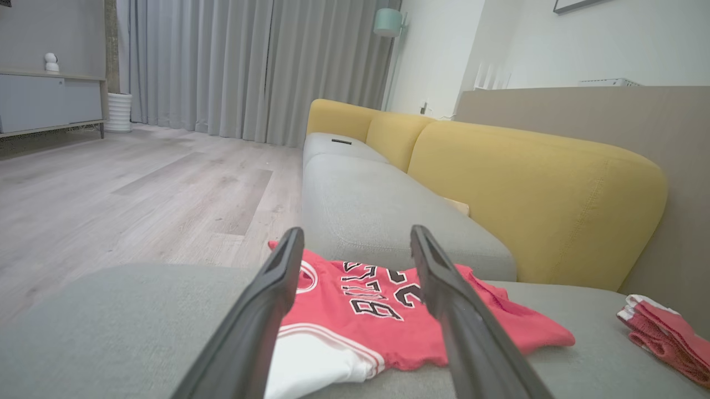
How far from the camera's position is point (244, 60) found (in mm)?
3191

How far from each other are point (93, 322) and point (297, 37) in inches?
145.43

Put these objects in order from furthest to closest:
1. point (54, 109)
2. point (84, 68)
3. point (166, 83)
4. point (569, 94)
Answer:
point (166, 83) > point (84, 68) > point (54, 109) > point (569, 94)

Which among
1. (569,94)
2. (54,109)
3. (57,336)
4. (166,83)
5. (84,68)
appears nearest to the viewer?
(57,336)

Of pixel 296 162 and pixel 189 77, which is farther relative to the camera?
pixel 189 77

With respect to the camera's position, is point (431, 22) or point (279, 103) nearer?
point (431, 22)

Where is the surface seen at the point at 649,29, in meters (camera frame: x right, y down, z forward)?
(1.151, -0.717, 0.968)

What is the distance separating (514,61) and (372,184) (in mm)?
1442

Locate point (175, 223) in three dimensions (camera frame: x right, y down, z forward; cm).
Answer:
(-80.6, 5.2, 119.8)

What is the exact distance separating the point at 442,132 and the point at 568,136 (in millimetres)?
544

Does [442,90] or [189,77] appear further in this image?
[189,77]

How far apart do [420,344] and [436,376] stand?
0.036m

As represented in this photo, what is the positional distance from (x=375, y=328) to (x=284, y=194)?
1625 mm

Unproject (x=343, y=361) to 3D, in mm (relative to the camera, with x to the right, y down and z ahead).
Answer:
(-11, 139, 249)

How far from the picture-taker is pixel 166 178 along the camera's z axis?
1690mm

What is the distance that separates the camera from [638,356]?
14.24 inches

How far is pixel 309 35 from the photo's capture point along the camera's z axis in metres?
3.218

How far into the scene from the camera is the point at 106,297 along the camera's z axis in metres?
0.310

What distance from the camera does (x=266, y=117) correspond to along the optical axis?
346.3 centimetres

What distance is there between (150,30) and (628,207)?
4.248 meters

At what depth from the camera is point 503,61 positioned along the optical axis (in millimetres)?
1768

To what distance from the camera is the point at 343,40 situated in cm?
329.9

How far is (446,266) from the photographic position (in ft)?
0.279
